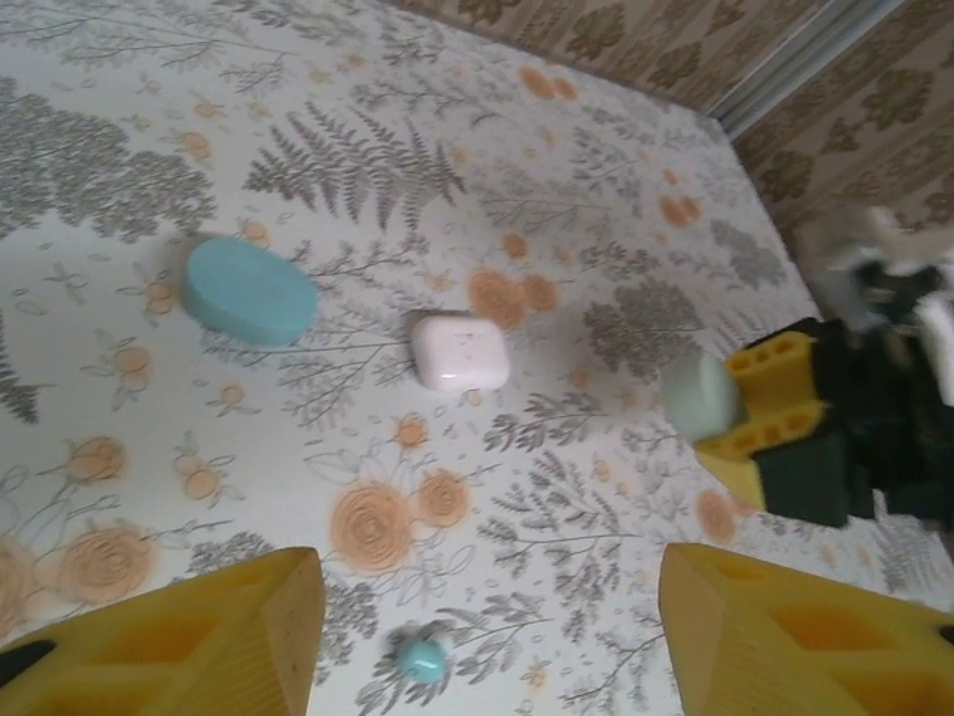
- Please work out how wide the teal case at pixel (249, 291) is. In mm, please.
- 58mm
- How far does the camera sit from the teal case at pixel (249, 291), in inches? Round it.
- 10in
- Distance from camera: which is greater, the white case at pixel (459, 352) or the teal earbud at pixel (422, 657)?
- the white case
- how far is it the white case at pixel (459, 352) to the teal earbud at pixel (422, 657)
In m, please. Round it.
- 0.15m
